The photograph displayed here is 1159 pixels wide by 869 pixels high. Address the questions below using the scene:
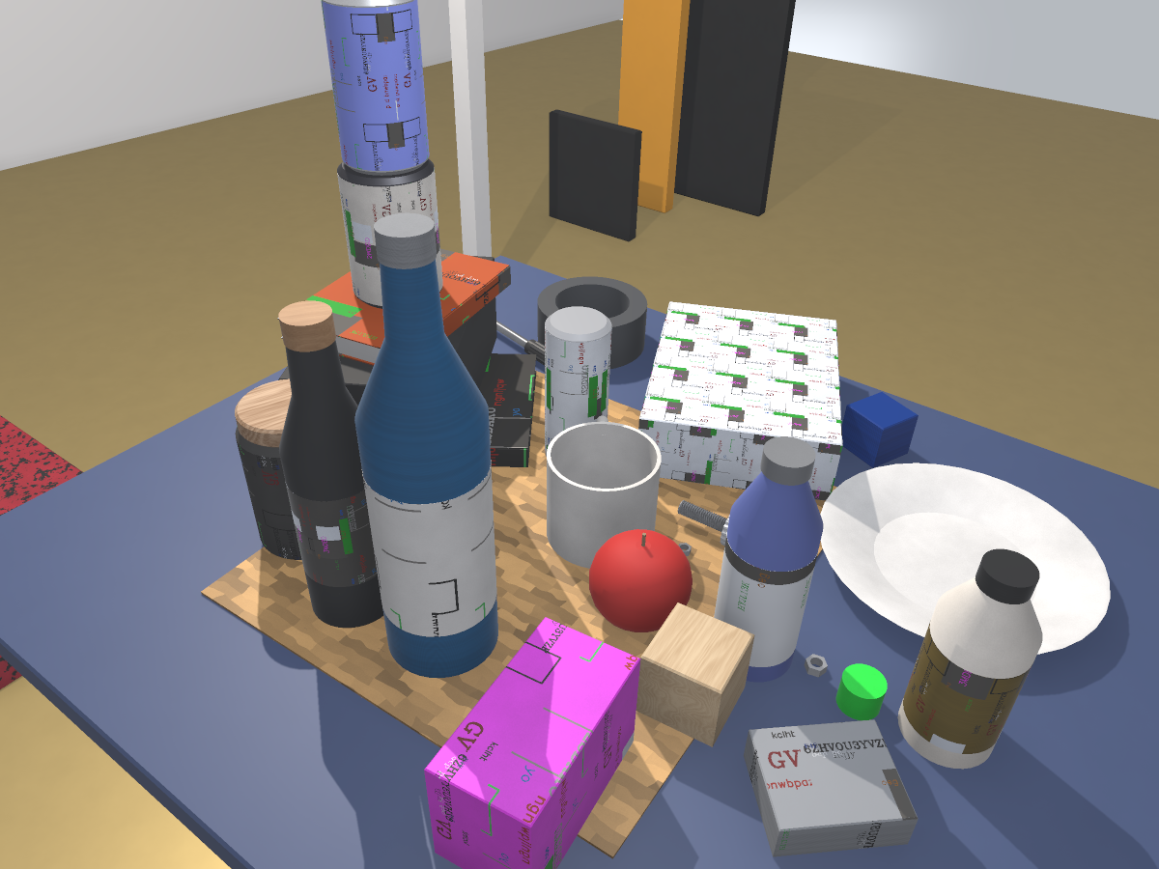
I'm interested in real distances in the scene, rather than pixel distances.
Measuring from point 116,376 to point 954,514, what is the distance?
2155 mm

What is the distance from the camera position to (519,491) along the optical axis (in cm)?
76.8

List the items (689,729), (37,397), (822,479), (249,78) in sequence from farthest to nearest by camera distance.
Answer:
(249,78) → (37,397) → (822,479) → (689,729)

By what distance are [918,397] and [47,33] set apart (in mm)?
3254

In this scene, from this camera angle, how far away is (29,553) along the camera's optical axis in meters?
0.701

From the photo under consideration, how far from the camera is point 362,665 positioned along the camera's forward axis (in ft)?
2.030

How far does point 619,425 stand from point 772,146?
2628mm

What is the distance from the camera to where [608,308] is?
986mm

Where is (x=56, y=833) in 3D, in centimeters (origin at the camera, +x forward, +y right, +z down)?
(134.3, -75.6, 57.8)

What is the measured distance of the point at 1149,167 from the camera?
3703 millimetres

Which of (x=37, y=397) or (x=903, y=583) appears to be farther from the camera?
(x=37, y=397)

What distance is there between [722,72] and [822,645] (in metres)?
2.763

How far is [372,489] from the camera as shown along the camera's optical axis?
533 millimetres

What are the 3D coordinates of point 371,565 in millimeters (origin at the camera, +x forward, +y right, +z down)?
(622, -139, 88)

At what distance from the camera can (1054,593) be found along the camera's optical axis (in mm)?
678

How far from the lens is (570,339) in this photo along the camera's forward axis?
713 millimetres

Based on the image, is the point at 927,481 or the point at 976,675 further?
the point at 927,481
